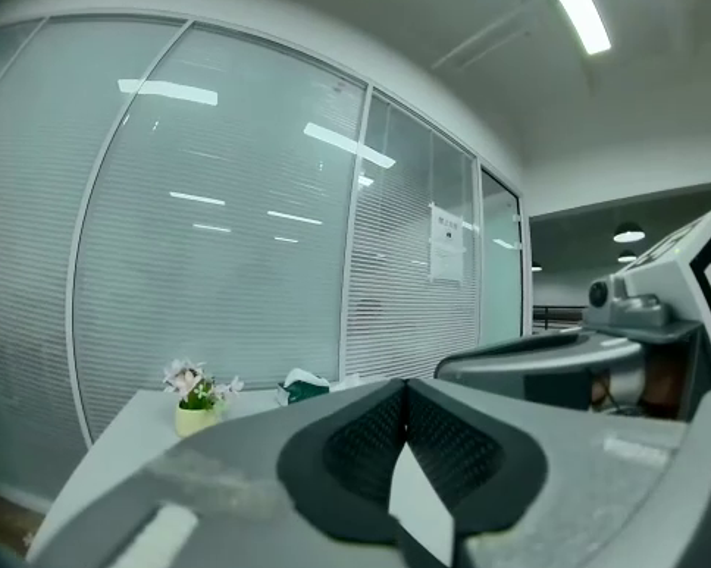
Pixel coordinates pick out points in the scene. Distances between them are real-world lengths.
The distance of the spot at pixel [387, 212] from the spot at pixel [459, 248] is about 0.6 metres.
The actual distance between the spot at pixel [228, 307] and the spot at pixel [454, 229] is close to 1.3 metres.
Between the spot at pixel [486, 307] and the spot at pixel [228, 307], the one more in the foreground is the spot at pixel [228, 307].
